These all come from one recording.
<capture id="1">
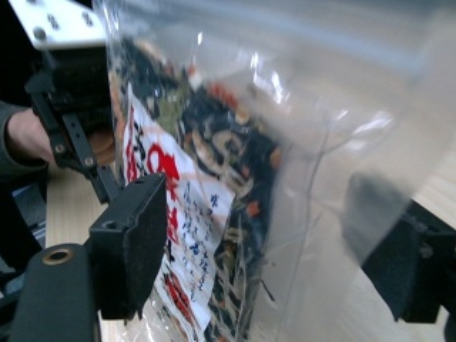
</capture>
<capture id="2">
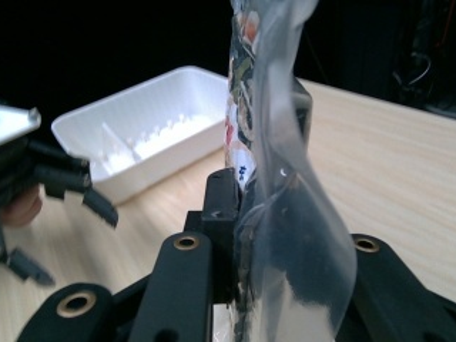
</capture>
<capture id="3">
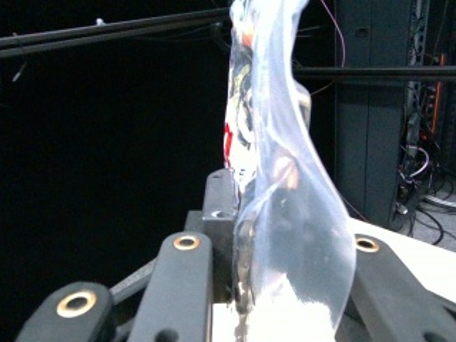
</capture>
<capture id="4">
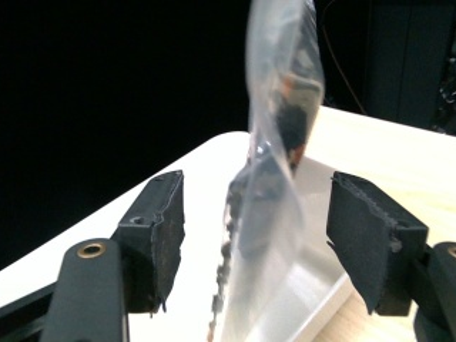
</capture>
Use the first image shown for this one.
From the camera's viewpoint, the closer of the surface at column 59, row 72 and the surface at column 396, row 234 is the surface at column 396, row 234.
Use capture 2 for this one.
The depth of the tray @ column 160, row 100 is fifty-two centimetres.
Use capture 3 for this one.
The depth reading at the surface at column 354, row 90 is one hundred twenty centimetres.
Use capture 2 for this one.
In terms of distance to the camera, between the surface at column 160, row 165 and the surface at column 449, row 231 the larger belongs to the surface at column 160, row 165.
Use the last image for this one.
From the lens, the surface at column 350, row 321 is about twenty-one centimetres away.
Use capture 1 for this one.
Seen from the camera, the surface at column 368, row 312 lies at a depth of twenty-one centimetres.
